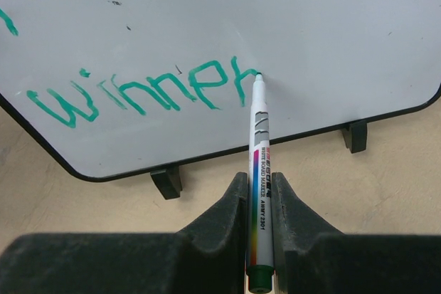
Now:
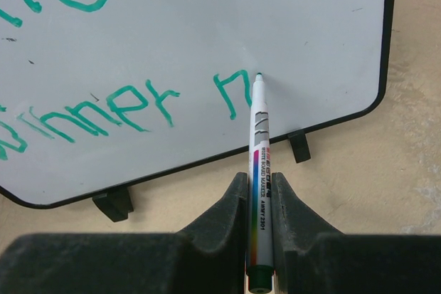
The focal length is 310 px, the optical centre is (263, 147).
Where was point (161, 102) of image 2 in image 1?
[240, 80]
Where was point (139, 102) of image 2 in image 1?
[219, 79]
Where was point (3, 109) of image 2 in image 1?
[87, 75]
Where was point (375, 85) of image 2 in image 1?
[437, 80]
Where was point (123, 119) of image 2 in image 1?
[199, 94]
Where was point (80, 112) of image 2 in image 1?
[160, 84]
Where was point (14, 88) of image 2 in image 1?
[104, 53]
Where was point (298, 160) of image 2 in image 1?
[353, 150]
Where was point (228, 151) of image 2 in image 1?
[284, 137]
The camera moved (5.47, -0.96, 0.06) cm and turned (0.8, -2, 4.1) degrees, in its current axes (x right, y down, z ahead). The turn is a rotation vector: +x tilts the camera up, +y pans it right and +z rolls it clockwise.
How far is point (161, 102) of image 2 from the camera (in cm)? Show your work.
In image 1: (240, 80)
Lens distortion: small
Corrected for the turn = (240, 80) rotated by (-0.8, 2, -4.1) degrees = (246, 86)
Shift in x = 246 - 161 = 85 px
Pixels from centre = 246 - 263 = -17 px
Depth = (focal length * move right - pixels from centre * move ahead) / shift = (310 * 5.47 - (-17) * 0.06) / 85 = (1695.7 - (-1.02)) / 85 = 1696.72 / 85 = 20.0 cm
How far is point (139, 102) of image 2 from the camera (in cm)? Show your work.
In image 1: (219, 79)
Lens distortion: small
Corrected for the turn = (219, 79) rotated by (-0.8, 2, -4.1) degrees = (226, 87)
Shift in x = 226 - 139 = 87 px
Pixels from centre = 226 - 263 = -37 px
Depth = (focal length * move right - pixels from centre * move ahead) / shift = (310 * 5.47 - (-37) * 0.06) / 87 = (1695.7 - (-2.22)) / 87 = 1697.92 / 87 = 19.5 cm
